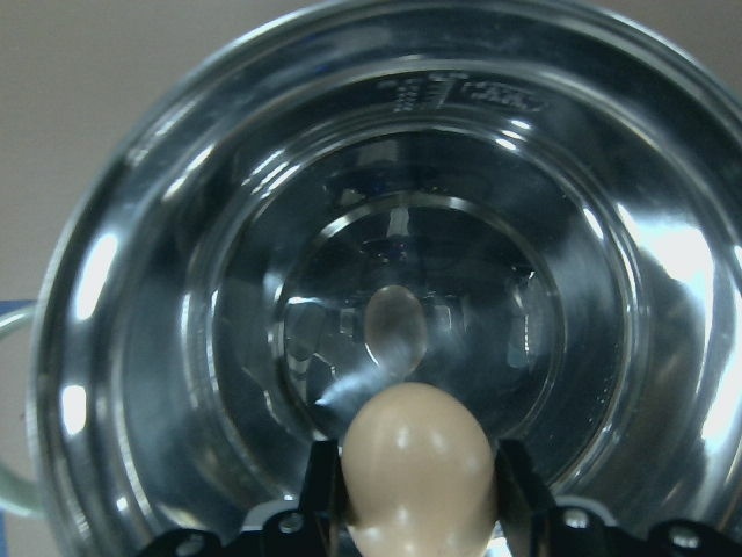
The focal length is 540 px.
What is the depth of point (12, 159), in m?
0.272
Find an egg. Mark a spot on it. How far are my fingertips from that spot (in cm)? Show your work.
Where the fingertips would meet: at (415, 473), depth ≈ 16.0 cm
Egg: at (419, 461), depth ≈ 12.9 cm
Ahead = object depth − fingertip depth = 12.9 − 16.0 = -3.1 cm
Right of the fingertips ≈ -0.2 cm
Down from the fingertips ≈ -1.4 cm
Straight-line distance = √(ahead² + right² + down²) = √((-3.1)² + (-0.2)² + (-1.4)²) = 3.4 cm
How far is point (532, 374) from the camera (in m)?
0.239
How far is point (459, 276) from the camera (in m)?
0.237
